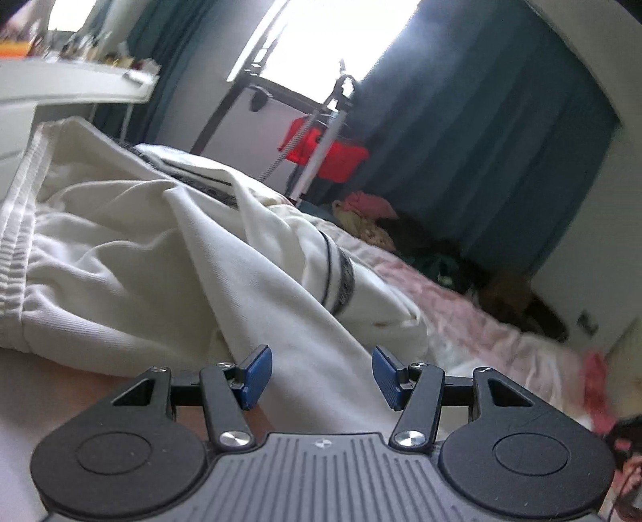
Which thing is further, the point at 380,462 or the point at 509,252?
the point at 509,252

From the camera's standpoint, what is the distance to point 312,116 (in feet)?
3.497

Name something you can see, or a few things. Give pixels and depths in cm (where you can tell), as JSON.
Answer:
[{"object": "white desk", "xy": [76, 86]}, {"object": "pale pink sheet", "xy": [473, 317], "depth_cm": 66.6}, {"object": "white garment", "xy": [168, 257]}]

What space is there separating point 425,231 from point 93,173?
4.842 ft

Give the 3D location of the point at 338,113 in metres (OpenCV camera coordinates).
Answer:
(0.051, -0.647, 1.020)

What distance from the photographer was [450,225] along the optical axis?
5.567 feet

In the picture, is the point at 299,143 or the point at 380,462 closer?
the point at 380,462

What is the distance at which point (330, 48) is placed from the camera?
1384mm

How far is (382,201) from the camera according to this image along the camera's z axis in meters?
1.543

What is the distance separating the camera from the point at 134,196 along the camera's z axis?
23.3 cm

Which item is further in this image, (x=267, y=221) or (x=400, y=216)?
(x=400, y=216)

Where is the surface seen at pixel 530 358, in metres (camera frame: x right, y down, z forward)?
(0.579, 0.216, 0.674)

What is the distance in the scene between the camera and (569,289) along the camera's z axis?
147.8 cm

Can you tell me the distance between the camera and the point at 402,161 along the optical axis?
1.560m

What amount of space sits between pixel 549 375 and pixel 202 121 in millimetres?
2040

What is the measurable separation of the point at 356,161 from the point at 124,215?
1.157m

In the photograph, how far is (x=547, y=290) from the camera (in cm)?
166.0

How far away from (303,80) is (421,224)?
1.124 metres
